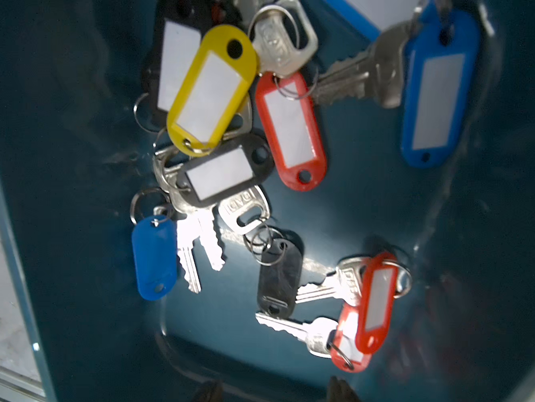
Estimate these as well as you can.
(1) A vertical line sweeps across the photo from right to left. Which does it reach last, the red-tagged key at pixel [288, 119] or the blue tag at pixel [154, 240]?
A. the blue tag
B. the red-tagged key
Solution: A.
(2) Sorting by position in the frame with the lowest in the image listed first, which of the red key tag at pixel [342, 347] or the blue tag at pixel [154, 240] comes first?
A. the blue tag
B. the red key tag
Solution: B.
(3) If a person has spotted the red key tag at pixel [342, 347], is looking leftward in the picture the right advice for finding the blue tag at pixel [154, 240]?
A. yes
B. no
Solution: A.
